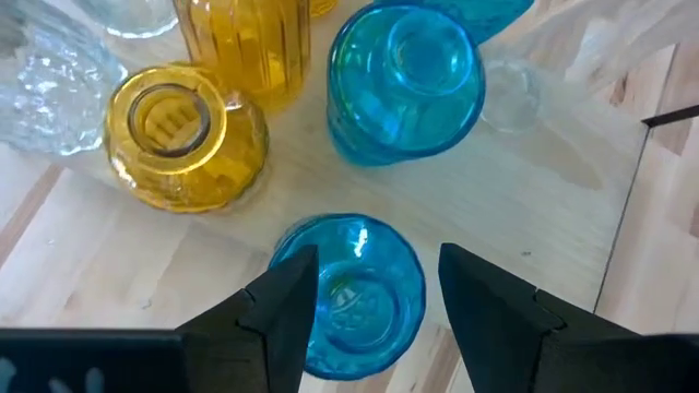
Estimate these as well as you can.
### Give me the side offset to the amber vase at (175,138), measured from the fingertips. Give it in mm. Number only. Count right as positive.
-68

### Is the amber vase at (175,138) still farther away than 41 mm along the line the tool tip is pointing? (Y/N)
N.

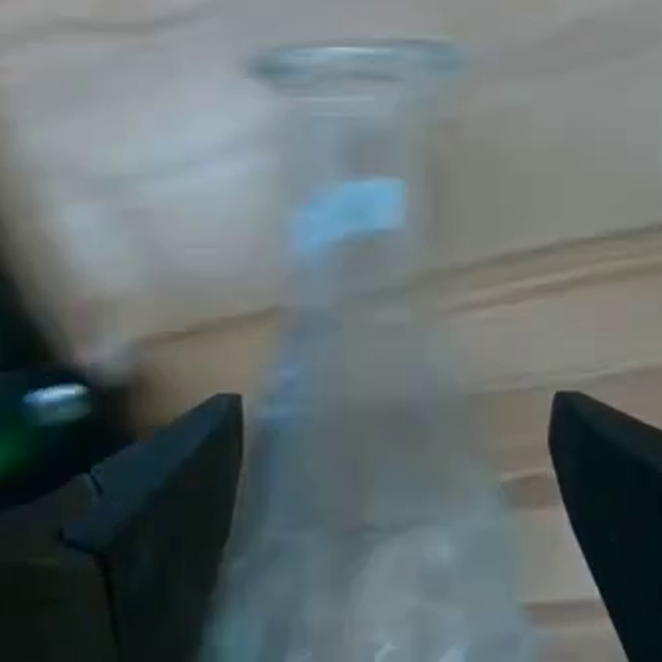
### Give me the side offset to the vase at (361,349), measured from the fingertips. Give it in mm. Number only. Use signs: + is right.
-7

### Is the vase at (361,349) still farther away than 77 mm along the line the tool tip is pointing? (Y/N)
N.

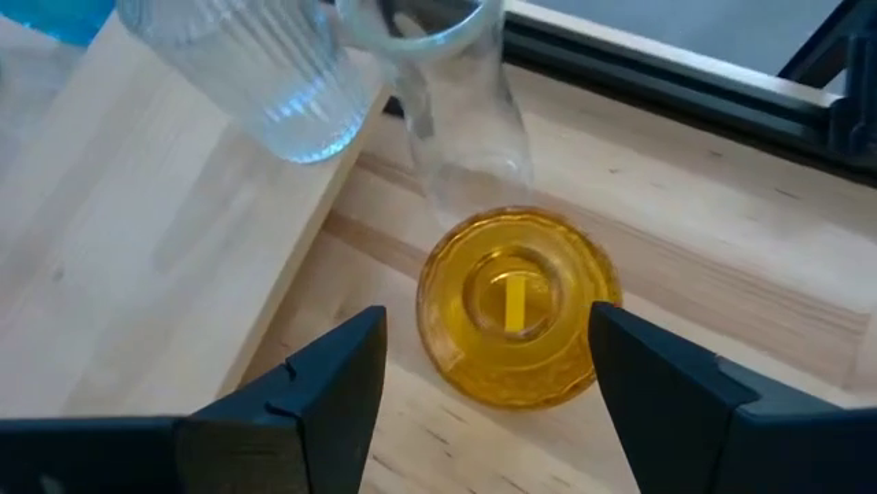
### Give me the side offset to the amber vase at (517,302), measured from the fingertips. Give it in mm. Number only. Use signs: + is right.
+12

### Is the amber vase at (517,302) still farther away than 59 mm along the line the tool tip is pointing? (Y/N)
N.

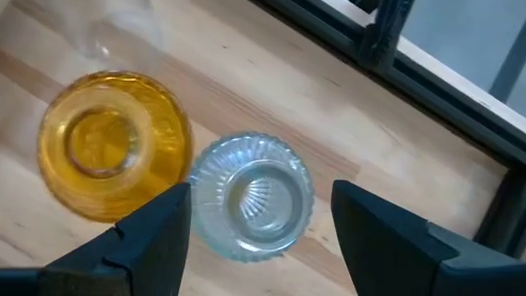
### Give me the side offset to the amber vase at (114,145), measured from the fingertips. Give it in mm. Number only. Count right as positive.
-61

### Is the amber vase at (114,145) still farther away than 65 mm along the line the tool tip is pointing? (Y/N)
N.

